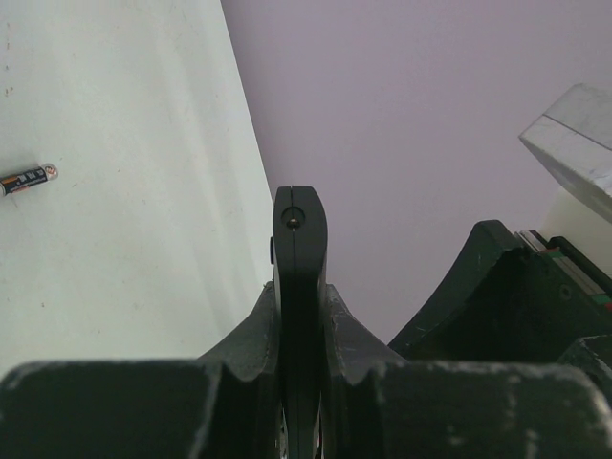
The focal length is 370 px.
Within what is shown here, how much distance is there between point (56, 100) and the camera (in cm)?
23.5

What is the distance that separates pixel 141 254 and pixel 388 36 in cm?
59.6

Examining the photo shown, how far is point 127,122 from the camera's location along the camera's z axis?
305 mm

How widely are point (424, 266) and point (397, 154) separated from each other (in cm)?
22.7

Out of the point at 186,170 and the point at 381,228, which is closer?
the point at 186,170

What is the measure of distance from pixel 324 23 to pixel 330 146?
22.2 cm

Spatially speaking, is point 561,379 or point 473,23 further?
point 473,23

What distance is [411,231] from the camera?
0.735 meters

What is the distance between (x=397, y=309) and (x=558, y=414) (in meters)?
0.768

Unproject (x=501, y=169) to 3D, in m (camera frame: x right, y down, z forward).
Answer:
(0.354, -0.116, 0.684)

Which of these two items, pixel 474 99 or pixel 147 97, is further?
pixel 474 99

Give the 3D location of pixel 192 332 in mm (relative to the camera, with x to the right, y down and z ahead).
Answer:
(-107, 91, 340)

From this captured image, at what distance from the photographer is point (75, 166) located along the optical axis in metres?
0.238

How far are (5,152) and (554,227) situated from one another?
26.6 cm

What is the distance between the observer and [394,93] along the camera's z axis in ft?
2.252

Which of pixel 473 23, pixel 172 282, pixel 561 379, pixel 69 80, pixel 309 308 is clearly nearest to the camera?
pixel 561 379

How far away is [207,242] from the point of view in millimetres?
408

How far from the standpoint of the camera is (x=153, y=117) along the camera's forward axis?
34.8 cm

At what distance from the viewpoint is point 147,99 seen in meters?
0.343

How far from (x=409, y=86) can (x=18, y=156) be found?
630 mm

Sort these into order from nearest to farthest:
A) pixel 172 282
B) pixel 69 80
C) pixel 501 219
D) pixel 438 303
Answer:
pixel 438 303
pixel 69 80
pixel 172 282
pixel 501 219

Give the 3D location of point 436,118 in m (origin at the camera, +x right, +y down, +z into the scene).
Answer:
(0.234, -0.210, 0.683)

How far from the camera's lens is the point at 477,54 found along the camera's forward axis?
2.130 ft
